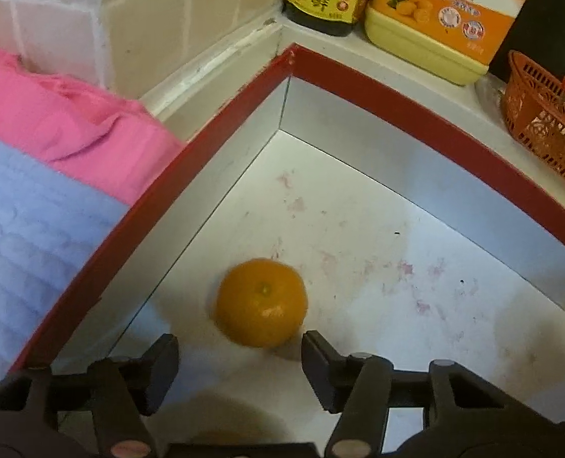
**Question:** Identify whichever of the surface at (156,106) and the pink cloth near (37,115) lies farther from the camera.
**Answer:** the surface at (156,106)

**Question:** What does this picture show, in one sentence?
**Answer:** A black gripper is positioned over an open white-lined box with an orange fruit in it.

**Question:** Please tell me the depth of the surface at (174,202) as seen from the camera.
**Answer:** approximately 5.7 inches

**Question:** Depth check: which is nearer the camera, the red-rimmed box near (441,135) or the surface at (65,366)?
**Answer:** the surface at (65,366)

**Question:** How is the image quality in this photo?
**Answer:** The image is a little soft and grainy, but the lighting is good enough to see the main objects.

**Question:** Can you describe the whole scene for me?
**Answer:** A round orange fruit sits inside an open box with a white interior and a dark red rim, with black gripper fingers reaching in from the bottom edge. Pink and light blue fabric lies to the left of the box. Behind it are a yellow container with an orange label, part of a dark bottle and a brown basket, next to a tiled wall.

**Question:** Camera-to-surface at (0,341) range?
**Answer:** approximately 5.5 inches

